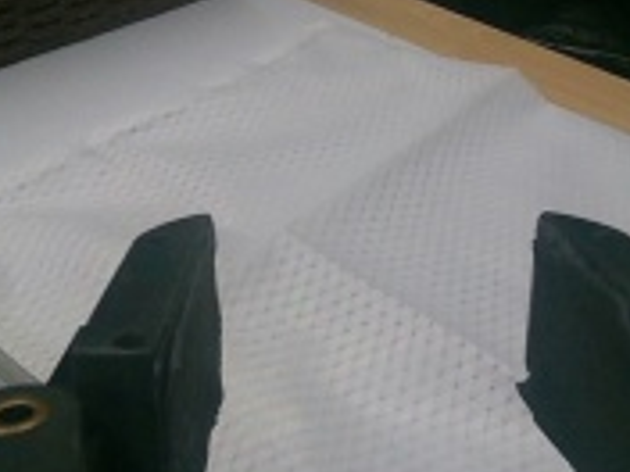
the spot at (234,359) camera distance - 28 cm
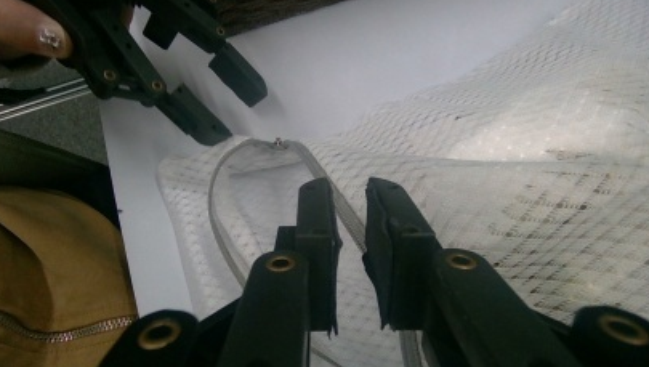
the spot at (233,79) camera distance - 24 cm
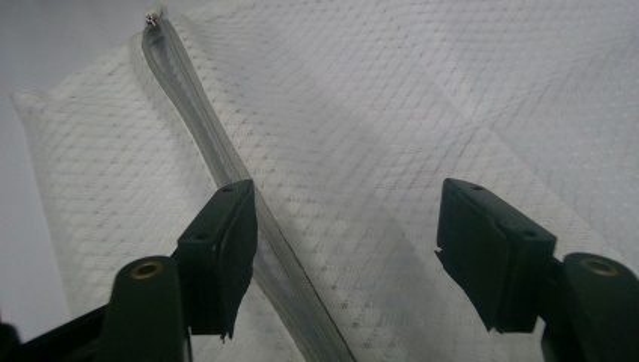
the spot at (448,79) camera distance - 16 cm
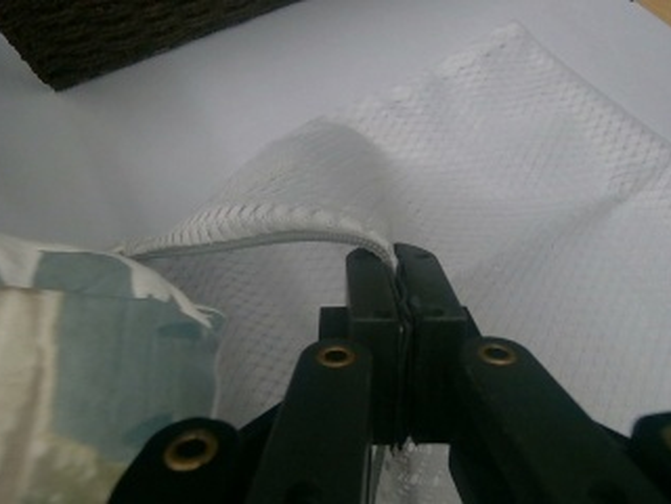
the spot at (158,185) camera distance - 27 cm
